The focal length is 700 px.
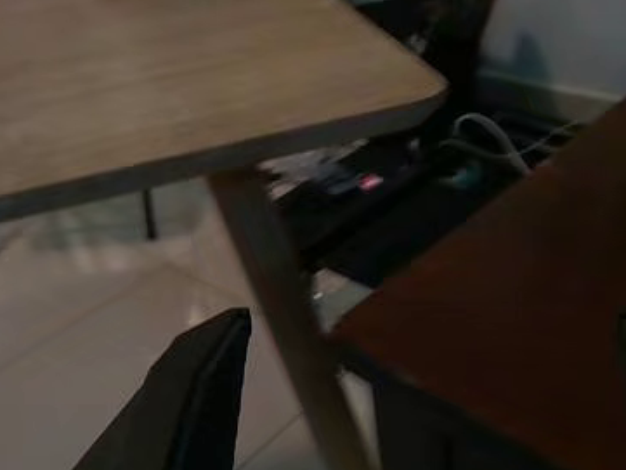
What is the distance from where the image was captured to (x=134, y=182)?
0.454 metres

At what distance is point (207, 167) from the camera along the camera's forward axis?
46.7cm

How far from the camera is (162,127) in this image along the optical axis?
1.626ft

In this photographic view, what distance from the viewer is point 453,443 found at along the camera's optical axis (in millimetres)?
269

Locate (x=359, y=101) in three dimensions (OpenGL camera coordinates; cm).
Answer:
(3.4, 9.5, -49.9)

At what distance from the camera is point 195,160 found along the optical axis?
46.2 cm

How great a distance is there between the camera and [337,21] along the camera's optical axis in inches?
25.63

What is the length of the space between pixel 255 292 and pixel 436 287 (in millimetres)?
274

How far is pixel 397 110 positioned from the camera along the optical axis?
0.492 meters

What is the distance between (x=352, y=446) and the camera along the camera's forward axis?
66.1 centimetres

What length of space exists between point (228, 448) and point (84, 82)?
528mm

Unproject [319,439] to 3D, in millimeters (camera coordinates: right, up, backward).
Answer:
(7, -190, -655)

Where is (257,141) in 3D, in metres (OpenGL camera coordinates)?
(-0.036, 0.062, -0.471)

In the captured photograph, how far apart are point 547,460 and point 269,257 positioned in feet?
1.090

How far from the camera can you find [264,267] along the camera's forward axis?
539 millimetres
